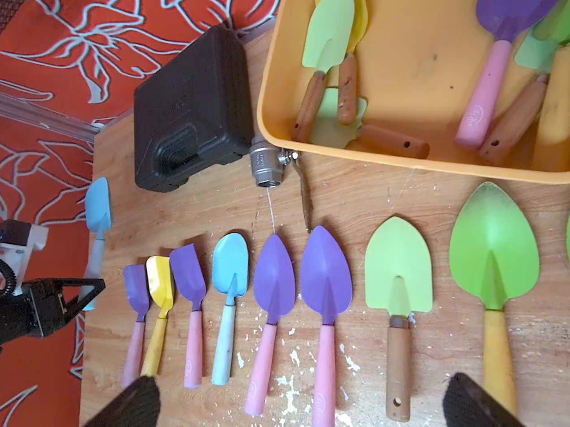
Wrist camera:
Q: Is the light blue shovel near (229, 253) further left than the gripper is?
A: yes
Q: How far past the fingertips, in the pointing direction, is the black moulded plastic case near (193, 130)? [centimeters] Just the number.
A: 40.0
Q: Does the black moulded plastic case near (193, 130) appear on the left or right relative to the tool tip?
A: left
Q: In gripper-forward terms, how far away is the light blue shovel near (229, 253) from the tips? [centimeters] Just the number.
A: 32.7
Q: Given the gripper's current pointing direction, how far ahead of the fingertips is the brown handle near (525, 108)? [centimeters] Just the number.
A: 22.2
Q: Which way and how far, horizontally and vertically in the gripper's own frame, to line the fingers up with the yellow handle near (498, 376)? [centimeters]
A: right by 16.5; down by 13.7
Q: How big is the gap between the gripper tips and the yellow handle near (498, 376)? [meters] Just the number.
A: 0.242
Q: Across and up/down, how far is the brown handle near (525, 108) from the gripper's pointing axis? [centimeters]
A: right by 19.7; up by 5.1
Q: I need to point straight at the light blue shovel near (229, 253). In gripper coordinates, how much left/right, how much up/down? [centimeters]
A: left by 11.5; down by 16.0
